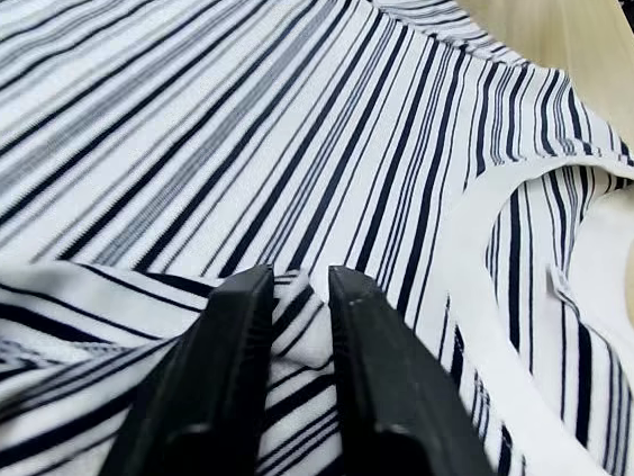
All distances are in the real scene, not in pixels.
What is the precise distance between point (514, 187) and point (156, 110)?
15.1 centimetres

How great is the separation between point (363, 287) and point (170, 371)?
0.148 ft

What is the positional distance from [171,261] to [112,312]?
0.020 meters

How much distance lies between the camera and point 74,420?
64 millimetres

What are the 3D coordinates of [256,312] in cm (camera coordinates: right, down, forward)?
(-1.3, 1.6, 7.3)

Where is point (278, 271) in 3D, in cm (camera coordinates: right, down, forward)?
(-1.2, 1.1, 10.5)

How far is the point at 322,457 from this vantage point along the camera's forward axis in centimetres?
7.1

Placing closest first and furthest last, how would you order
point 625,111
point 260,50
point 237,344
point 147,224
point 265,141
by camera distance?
point 237,344, point 147,224, point 265,141, point 260,50, point 625,111

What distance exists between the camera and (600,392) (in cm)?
10.6

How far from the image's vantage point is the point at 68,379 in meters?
0.069

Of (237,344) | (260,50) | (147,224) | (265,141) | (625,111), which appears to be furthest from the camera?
(625,111)

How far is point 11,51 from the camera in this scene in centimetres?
11.8

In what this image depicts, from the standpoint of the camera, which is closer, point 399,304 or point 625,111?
point 399,304

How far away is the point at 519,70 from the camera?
0.233m

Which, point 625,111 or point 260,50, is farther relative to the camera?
point 625,111

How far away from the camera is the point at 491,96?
20.4 cm

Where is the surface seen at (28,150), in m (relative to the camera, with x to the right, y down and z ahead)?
(-0.085, -0.026, 0.100)

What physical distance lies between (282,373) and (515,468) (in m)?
0.066

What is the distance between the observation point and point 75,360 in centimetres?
7.2

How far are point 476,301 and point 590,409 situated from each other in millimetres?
45

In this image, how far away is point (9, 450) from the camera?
0.060 meters
